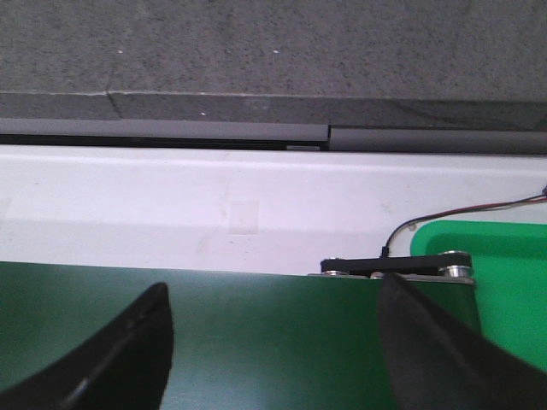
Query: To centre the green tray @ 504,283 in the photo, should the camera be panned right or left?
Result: Right
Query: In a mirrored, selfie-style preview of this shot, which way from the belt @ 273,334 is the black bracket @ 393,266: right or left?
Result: Left
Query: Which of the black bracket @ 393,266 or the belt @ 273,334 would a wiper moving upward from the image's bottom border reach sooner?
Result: The belt
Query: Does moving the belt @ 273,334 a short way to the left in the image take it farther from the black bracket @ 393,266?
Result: Yes
